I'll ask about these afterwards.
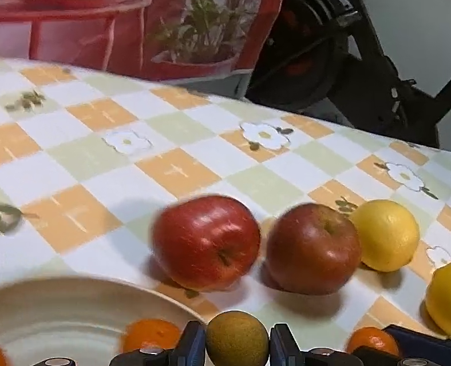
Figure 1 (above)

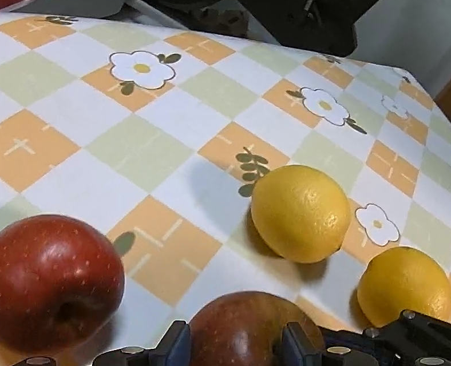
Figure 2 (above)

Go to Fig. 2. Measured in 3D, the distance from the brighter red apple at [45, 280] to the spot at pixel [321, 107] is 12.8 inches.
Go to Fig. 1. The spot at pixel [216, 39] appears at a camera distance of 47.5 inches.
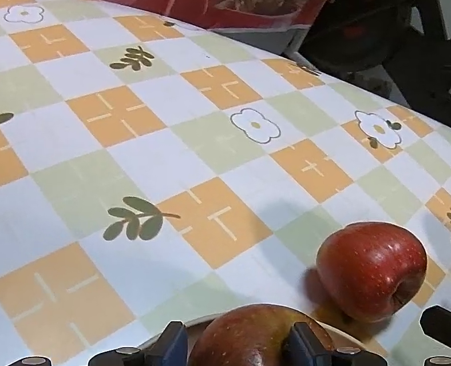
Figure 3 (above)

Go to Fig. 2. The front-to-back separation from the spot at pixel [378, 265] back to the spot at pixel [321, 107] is 6.6 inches.
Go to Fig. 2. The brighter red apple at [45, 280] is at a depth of 5.8 inches.
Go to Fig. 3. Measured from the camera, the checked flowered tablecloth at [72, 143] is 10.6 inches away.
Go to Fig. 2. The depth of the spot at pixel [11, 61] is 11.7 inches.
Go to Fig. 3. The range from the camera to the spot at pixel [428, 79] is 47.5 inches.
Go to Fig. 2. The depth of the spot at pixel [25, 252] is 5.8 inches.
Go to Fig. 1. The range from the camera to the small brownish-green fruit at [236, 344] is 5.5 inches.
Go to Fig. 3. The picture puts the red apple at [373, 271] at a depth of 8.5 inches.
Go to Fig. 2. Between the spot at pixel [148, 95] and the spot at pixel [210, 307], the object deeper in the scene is the spot at pixel [148, 95].
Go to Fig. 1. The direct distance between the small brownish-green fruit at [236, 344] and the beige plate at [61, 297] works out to 4.8 inches.
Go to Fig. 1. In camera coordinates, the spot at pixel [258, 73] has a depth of 59.7 inches.
